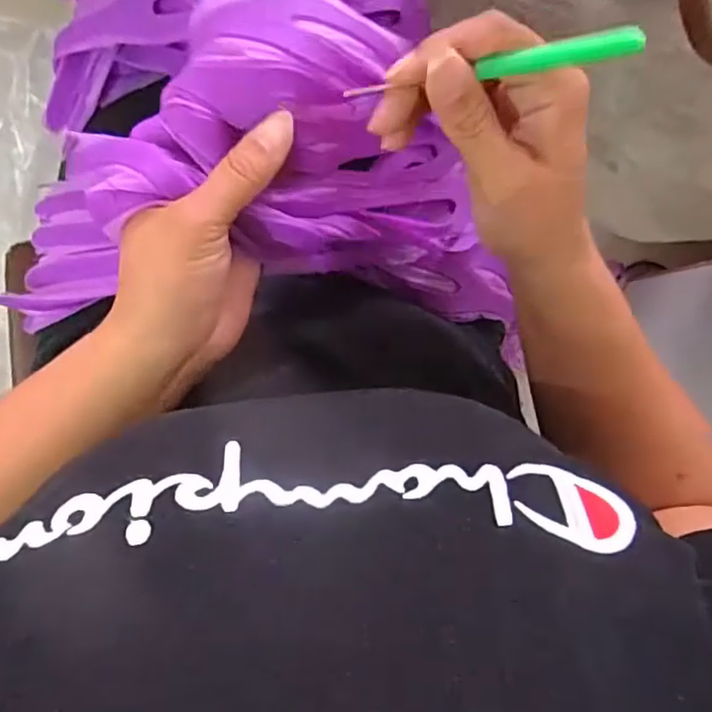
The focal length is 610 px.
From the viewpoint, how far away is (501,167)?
10.03 inches

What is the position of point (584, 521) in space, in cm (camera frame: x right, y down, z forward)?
(8.2, 5.9, 22.2)

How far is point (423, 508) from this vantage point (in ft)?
0.701

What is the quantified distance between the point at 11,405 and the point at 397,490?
0.642 feet

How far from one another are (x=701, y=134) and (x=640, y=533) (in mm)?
506

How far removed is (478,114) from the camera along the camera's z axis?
0.249 m

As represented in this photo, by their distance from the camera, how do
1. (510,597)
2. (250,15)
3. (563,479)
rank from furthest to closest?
(250,15)
(563,479)
(510,597)

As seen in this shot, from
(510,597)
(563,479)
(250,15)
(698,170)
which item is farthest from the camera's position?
(698,170)

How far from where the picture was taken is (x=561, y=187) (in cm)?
26.2

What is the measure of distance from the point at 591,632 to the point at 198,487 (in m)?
0.136

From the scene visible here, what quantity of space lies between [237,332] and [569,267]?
16.6 centimetres

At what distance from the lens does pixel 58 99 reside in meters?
0.456

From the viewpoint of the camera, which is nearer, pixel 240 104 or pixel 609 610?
pixel 609 610

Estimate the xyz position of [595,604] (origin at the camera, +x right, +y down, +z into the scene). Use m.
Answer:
(0.079, 0.082, 0.204)

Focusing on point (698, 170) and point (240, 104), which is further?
point (698, 170)

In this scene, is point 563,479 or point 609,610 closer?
point 609,610

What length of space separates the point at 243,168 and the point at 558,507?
18.5cm

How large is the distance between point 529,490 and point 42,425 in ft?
0.711

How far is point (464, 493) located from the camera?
219 mm

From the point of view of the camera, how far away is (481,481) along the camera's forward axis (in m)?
0.225

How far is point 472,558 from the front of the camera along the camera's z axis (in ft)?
0.680

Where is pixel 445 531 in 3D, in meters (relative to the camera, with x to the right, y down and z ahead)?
(0.030, 0.060, 0.210)

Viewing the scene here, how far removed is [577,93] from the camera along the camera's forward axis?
0.252 metres
